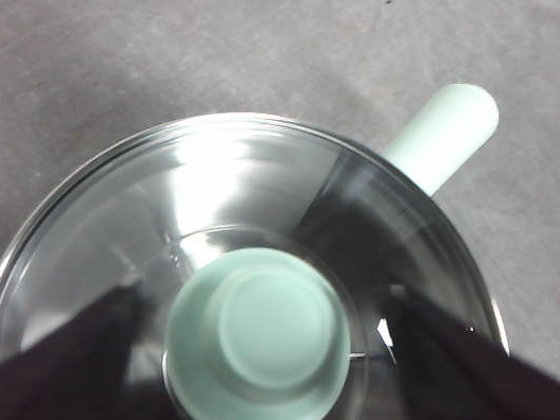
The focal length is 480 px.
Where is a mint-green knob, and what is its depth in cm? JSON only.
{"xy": [258, 332], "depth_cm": 10.7}
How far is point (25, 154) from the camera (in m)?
0.309
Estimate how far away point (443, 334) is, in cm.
8.8
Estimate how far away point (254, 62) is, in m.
0.360
